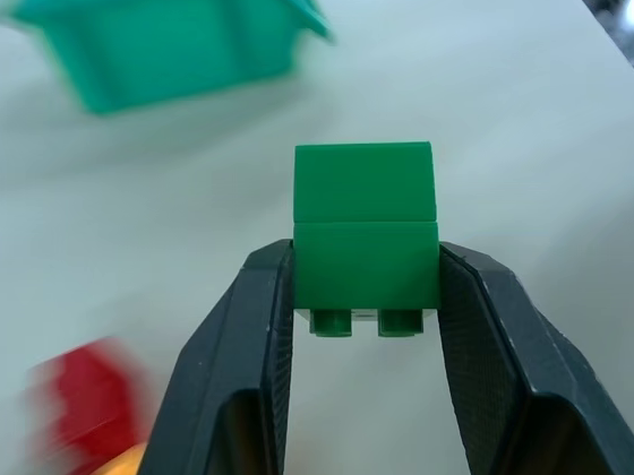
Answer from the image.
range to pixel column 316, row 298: 92 millimeters
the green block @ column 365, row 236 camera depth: 93 millimeters
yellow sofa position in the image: not found
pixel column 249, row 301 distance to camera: 69 millimeters
